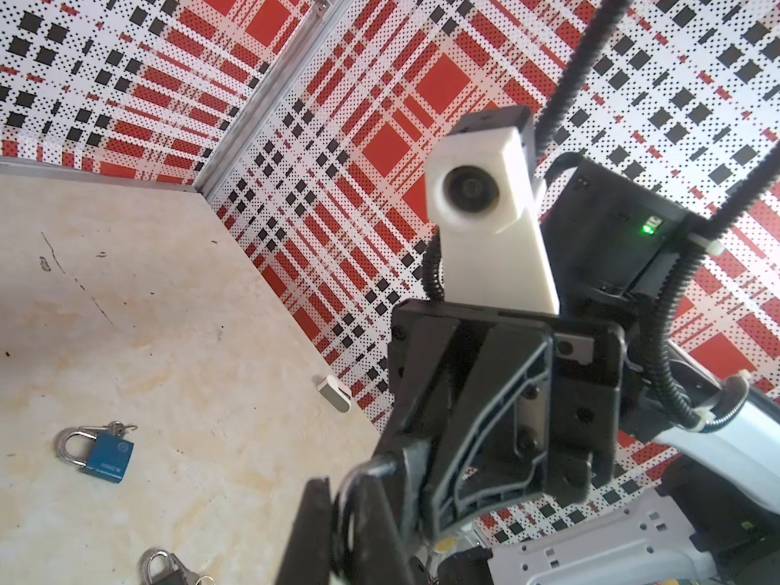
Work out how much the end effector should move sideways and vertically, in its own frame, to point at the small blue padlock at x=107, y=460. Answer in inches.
8.5 in left and 8.8 in down.
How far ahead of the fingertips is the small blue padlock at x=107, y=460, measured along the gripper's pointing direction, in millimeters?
202 mm.
